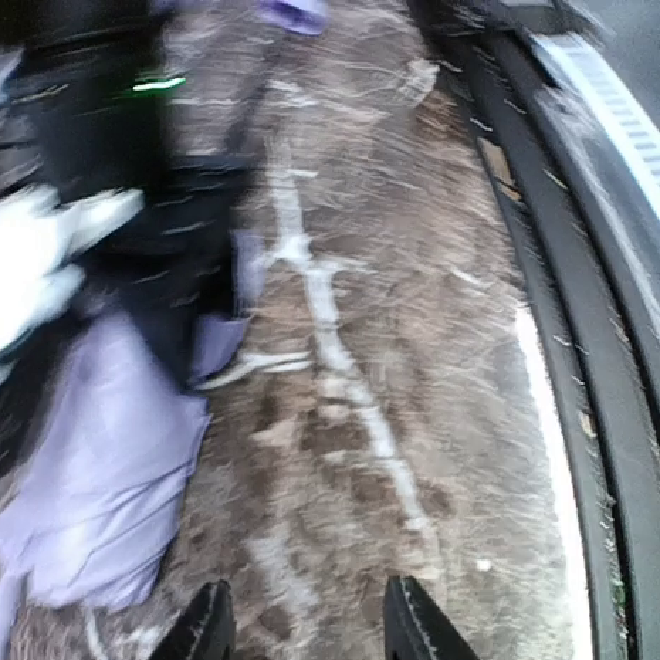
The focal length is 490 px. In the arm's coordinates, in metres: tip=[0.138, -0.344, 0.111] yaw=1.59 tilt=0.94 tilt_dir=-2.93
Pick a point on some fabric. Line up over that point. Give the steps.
Fabric: at (105, 470)
Spot straight below the gripper: (374, 590)
Offset right in the image ≈ -0.091 m
Offset up in the image ≈ 0.044 m
Image right, in the arm's axes = (cos(yaw), sin(yaw)) = (cos(1.59), sin(1.59)) = (-0.019, 1.000)
Image up, in the arm's axes = (-sin(yaw), cos(yaw)) = (-1.000, -0.019)
Move = offset right × image right + offset up × image up = -0.091 × (-0.019, 1.000) + 0.044 × (-1.000, -0.019) = (-0.042, -0.092) m
Target = tip + move = (0.138, -0.344) + (-0.042, -0.092) = (0.096, -0.436) m
Length of the move = √((-0.042)² + (-0.092)²) = 0.101 m
Lined up before the move (within 0.02 m)? 0.101 ≥ 0.02, so no
